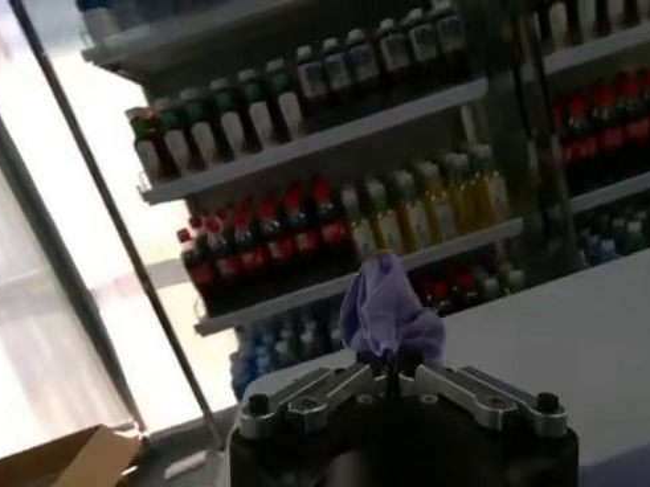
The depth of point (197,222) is 4.1 feet.
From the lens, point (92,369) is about 6.3 feet away.
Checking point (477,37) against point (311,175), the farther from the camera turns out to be point (311,175).
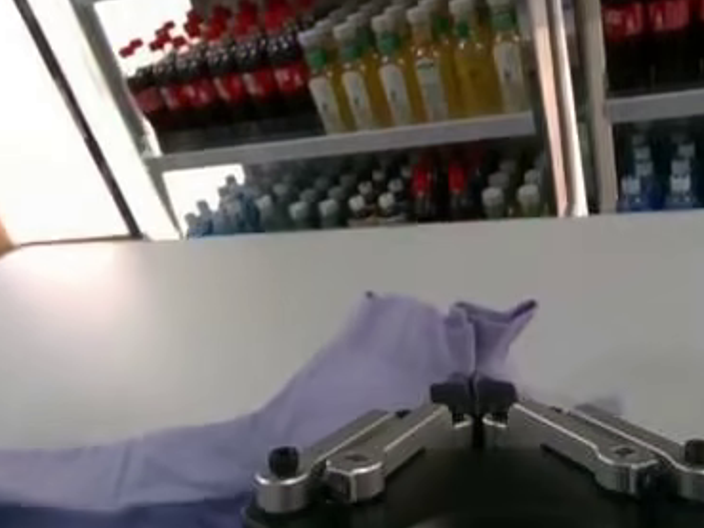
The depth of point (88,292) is 2.4 feet.
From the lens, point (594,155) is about 3.3 feet away.
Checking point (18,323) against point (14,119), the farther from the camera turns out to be point (14,119).
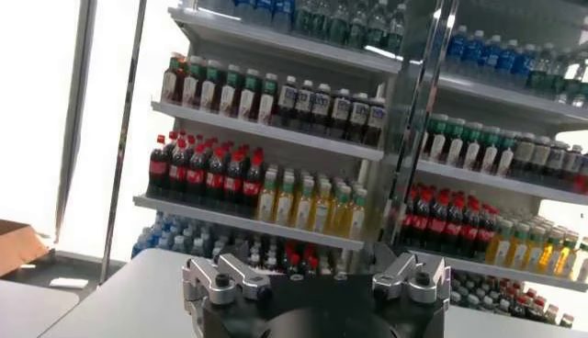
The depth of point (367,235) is 3.8 feet.
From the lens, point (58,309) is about 1.3 feet away.
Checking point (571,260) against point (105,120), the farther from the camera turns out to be point (105,120).
